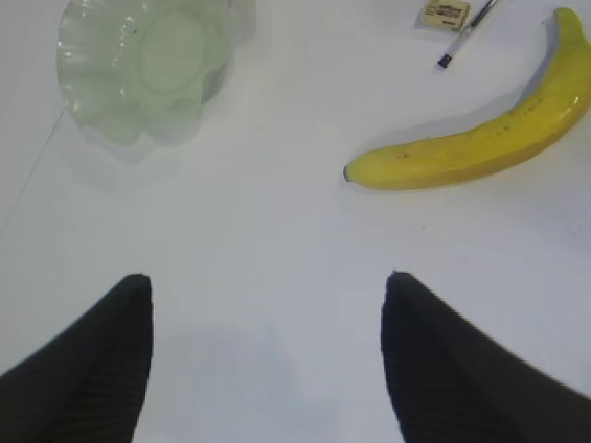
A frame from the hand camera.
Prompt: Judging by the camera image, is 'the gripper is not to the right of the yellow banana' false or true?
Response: true

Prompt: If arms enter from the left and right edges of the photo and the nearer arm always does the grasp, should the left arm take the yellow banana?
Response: no

